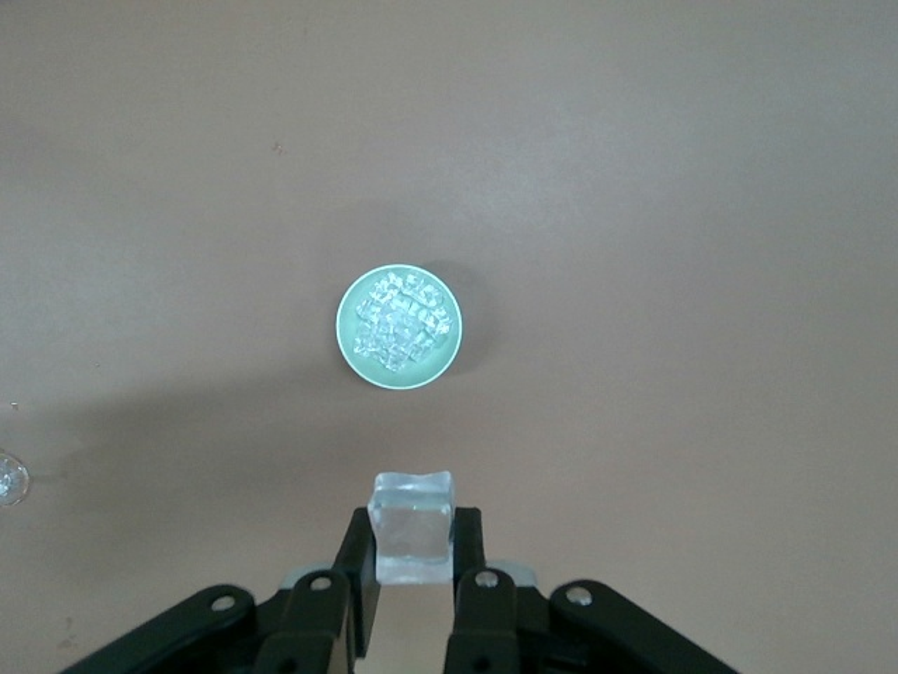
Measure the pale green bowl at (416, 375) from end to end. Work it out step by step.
Real size ≈ 13.6 cm
Edge pixels: (354, 282), (443, 371)
Apparent size = √((443 - 354)² + (371 - 282)²) = 126 px
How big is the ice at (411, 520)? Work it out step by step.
Real size ≈ 2.9 cm
Edge pixels: (411, 475), (411, 583)
Apparent size = 583 - 475 = 108 px
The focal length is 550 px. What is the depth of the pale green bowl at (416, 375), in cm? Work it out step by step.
Distance = focal length × real size / apparent size = 550 × 13.6 / 126 = 59.4 cm
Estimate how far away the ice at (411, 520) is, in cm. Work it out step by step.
Distance = focal length × real size / apparent size = 550 × 2.9 / 108 = 14.8 cm
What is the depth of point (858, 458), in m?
0.650
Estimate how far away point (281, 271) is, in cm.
62.2
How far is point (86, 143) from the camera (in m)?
0.602
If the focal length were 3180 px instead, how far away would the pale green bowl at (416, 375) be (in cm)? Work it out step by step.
Distance = focal length × real size / apparent size = 3180 × 13.6 / 126 = 343.2 cm
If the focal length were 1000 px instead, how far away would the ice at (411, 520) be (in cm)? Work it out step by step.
Distance = focal length × real size / apparent size = 1000 × 2.9 / 108 = 26.9 cm
